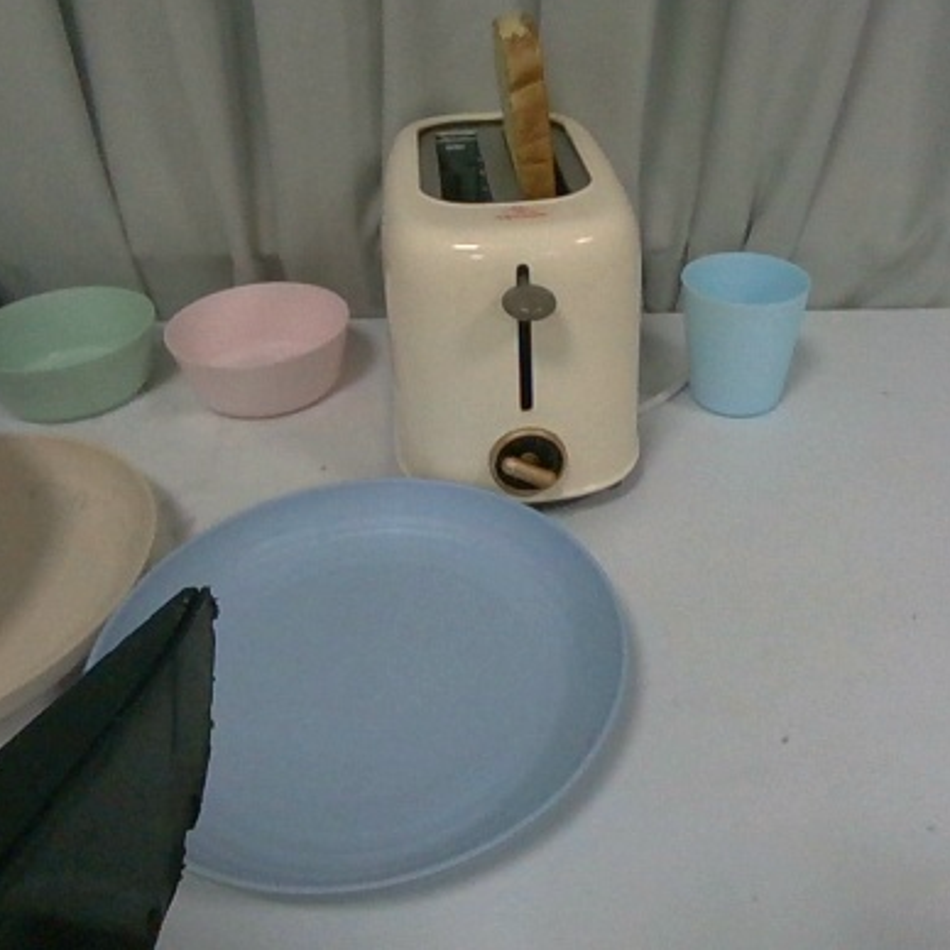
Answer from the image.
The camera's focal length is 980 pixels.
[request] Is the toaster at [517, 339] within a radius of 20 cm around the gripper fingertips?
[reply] no
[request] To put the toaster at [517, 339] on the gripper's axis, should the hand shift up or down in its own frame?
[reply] down
